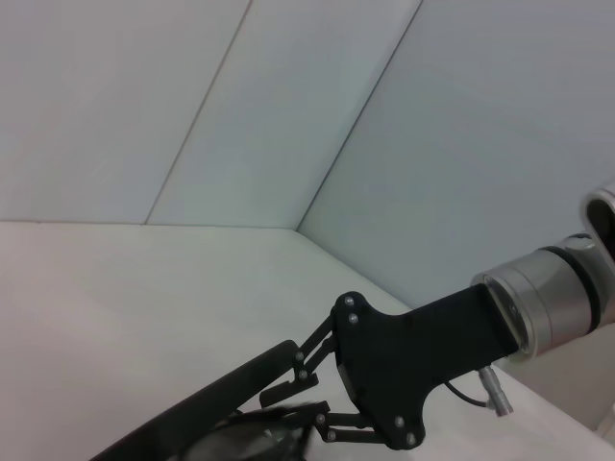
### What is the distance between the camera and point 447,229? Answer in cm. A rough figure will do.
91

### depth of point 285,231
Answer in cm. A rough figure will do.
97

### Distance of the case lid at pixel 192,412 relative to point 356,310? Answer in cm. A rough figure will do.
12

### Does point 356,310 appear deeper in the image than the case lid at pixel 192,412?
Yes.

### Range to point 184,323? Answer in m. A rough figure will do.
0.51

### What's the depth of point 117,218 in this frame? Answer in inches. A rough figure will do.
24

